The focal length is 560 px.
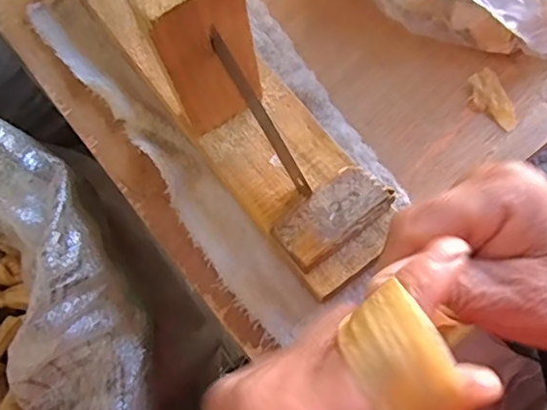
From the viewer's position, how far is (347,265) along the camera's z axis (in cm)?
27.6

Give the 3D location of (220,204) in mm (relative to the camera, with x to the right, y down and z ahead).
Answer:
(-29, -1, 307)

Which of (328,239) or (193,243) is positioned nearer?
(328,239)

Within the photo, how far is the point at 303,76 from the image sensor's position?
1.080 feet

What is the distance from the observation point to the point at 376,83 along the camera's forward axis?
0.336m

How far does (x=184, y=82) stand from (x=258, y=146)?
0.063 metres

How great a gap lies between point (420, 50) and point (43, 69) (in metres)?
0.231

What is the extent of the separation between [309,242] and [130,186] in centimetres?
11.2

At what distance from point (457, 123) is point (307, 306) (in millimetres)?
137

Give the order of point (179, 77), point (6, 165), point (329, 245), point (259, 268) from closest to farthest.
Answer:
point (179, 77) → point (329, 245) → point (259, 268) → point (6, 165)

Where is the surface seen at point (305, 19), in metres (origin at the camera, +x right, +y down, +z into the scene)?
(0.020, -0.116, 0.348)

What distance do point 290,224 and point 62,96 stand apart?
168mm

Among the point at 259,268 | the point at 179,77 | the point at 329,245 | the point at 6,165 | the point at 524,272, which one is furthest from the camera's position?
the point at 6,165

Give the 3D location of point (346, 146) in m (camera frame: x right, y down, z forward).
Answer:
(0.041, -0.033, 0.317)

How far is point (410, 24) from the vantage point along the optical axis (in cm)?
34.3

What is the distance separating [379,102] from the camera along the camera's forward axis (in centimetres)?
33.2

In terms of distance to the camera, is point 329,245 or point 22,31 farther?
point 22,31

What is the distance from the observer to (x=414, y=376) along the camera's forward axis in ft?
0.544

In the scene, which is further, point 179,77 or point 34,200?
point 34,200

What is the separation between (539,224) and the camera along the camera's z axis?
19.7 centimetres

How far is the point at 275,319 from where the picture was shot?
0.284 metres

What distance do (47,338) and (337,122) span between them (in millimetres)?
201

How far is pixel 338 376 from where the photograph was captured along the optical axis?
16.6 centimetres
